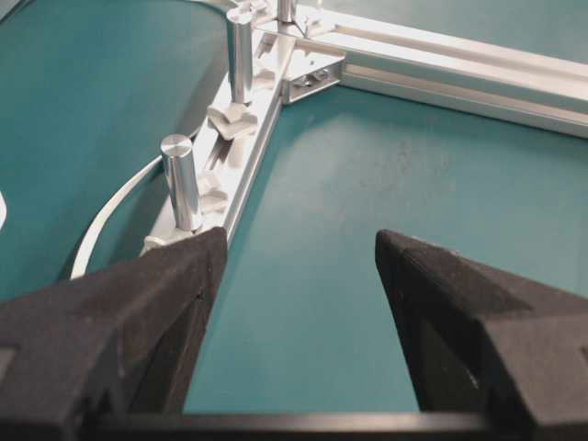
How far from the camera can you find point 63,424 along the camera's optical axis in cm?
8.3

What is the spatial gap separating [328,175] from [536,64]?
136 mm

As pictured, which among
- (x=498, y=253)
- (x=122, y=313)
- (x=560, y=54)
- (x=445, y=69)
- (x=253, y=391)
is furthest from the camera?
(x=560, y=54)

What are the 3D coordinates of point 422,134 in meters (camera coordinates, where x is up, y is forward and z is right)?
(0.046, 0.331, 0.078)

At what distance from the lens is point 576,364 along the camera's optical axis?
85mm

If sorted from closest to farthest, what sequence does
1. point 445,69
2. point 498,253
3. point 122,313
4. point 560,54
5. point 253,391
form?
point 122,313 < point 253,391 < point 498,253 < point 445,69 < point 560,54

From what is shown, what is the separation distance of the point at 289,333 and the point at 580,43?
288 millimetres

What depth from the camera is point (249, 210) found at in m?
0.294

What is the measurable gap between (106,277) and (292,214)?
185 mm

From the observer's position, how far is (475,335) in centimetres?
9.3

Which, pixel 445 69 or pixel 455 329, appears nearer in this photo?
pixel 455 329

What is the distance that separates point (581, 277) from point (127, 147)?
9.37 inches

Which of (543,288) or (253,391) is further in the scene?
(253,391)

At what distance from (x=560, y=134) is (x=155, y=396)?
0.298 m

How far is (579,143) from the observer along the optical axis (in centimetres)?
33.4

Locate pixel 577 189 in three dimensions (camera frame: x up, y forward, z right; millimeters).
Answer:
(14, 313, 158)

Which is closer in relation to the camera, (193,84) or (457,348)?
(457,348)

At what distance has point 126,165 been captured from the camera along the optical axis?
30.3 cm

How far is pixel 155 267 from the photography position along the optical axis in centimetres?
12.1

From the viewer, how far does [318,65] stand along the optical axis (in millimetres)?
323

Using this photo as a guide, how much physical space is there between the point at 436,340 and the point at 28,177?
23.8 cm

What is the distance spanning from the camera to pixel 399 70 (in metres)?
0.331

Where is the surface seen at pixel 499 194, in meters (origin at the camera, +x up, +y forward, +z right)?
(0.012, 0.308, 0.114)
